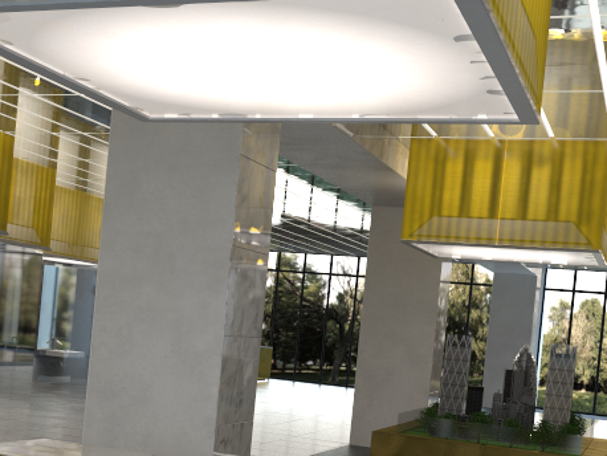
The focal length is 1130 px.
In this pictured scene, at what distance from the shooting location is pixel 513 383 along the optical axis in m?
23.3

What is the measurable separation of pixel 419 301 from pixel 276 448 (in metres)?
4.91

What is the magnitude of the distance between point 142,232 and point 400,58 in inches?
255

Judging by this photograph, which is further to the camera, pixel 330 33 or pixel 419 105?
pixel 419 105

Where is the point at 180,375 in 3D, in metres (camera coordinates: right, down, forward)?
(-1.35, 1.65, 12.63)

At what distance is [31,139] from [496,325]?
28.4 metres

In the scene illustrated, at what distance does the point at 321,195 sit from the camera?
29.8 m

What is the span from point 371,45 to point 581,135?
13100 mm

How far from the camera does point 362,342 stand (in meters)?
26.2

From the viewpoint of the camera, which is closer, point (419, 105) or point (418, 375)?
point (419, 105)

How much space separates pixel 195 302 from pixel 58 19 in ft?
21.7

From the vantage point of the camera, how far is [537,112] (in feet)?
27.9

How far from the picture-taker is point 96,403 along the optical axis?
1286cm

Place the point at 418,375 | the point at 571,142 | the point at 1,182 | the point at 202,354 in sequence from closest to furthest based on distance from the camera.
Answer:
the point at 202,354 < the point at 571,142 < the point at 1,182 < the point at 418,375

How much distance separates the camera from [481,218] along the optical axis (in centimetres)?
1989

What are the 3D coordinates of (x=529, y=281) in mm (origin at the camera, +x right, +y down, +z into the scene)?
(8587, 2211, 47587)

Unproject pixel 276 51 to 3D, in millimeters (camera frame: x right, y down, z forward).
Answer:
(-175, -1038, 6929)

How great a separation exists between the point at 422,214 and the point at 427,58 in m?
13.3

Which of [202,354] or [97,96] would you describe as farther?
[202,354]

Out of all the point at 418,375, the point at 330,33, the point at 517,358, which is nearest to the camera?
the point at 330,33

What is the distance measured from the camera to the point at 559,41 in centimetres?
1354

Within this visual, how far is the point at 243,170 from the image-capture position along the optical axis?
12.8 metres

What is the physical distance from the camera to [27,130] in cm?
2197
